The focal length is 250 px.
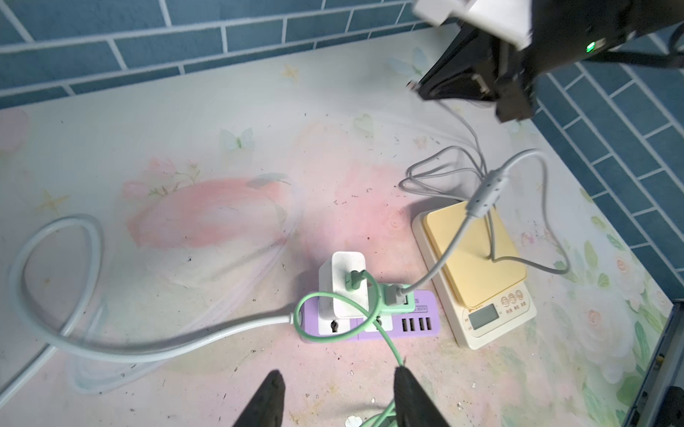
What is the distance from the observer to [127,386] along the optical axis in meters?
0.206

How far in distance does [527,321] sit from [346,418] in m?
0.295

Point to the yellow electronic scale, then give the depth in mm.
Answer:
[475,254], 330 mm

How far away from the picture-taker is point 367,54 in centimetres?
46.4

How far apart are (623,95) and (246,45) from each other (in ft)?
2.142

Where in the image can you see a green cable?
[329,295]

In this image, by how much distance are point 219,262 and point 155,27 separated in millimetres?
252

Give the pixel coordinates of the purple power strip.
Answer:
(425,326)

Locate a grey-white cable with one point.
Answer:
[452,243]

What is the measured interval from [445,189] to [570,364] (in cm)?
29.7

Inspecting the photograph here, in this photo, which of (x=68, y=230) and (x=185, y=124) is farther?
(x=185, y=124)

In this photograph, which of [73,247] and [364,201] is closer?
[73,247]

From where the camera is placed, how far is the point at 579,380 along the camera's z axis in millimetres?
350

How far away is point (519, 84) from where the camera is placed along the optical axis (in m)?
0.188

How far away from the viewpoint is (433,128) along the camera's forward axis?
17.51 inches

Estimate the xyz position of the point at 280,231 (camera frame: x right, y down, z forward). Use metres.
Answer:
(-0.074, 0.022, 0.297)

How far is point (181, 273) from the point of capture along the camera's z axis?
0.250 meters

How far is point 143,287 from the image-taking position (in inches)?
9.28

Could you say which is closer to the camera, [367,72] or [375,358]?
[375,358]

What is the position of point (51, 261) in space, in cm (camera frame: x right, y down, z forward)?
(-26.8, 4.1, 22.2)

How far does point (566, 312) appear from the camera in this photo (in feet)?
1.273
